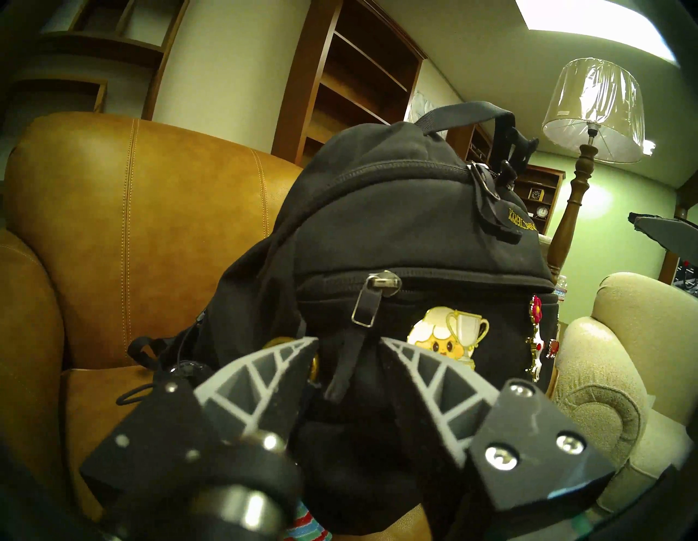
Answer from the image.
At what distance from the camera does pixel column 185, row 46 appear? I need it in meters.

around 1.112 meters

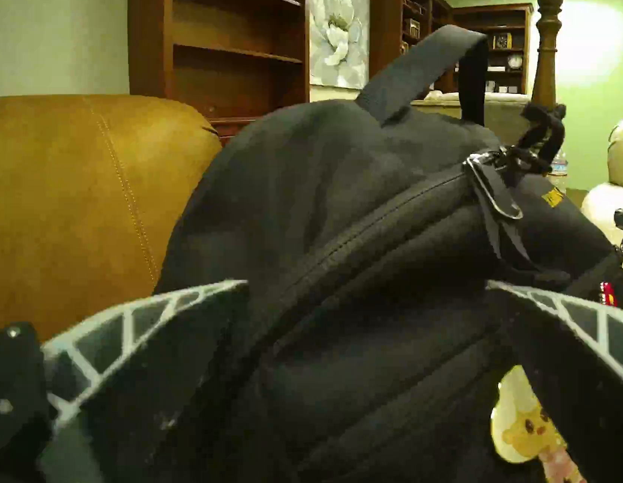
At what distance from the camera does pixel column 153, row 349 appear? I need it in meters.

around 0.081 meters

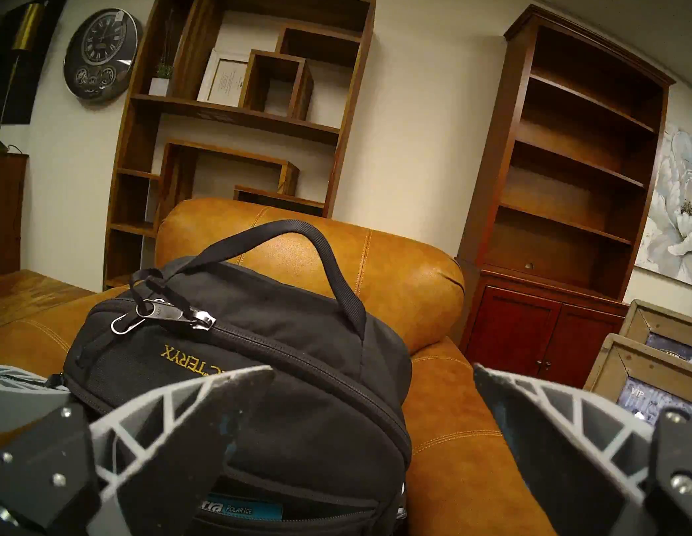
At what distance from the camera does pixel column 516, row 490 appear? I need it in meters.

around 0.358 meters

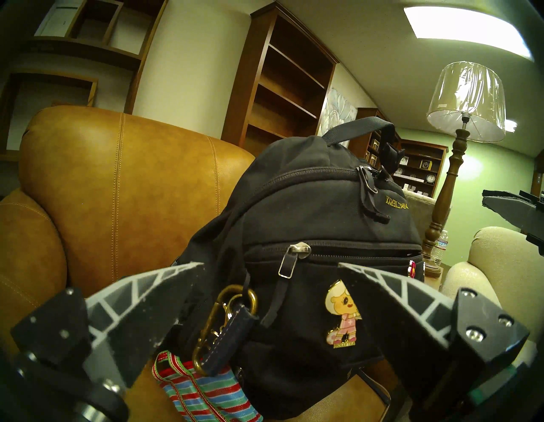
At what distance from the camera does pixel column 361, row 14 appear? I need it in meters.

around 1.541 meters

